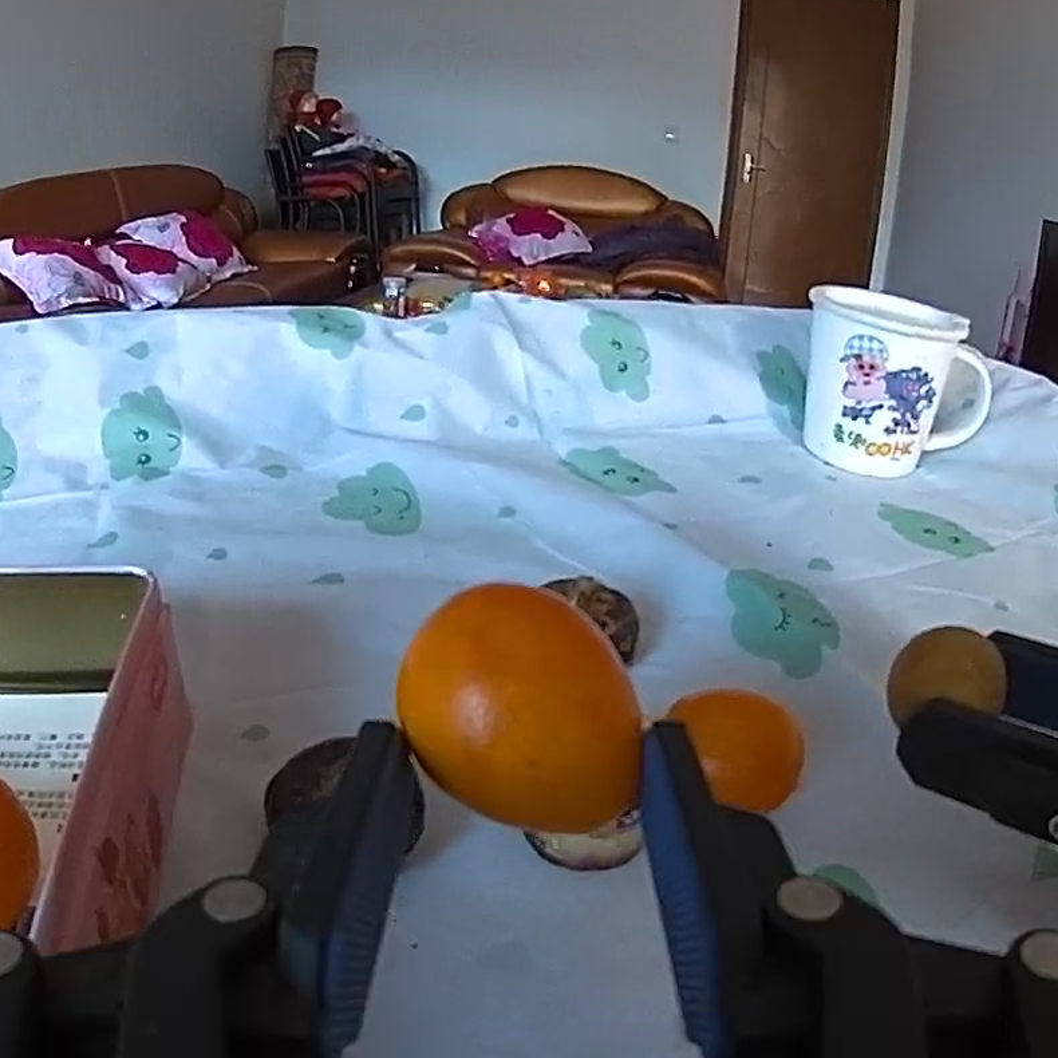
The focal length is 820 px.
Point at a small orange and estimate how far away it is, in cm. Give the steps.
Location: (520, 713)
Endpoints: (397, 708), (639, 708)
Size in the image = 639 - 397 = 242 px
Actual size ≈ 3.5 cm
Depth = focal length × actual size / size in the image = 820 × 3.5 / 242 = 11.9 cm
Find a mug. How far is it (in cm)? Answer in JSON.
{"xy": [884, 356], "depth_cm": 41.3}
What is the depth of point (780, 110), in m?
3.797
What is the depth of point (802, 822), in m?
0.205
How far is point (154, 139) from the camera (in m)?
3.202
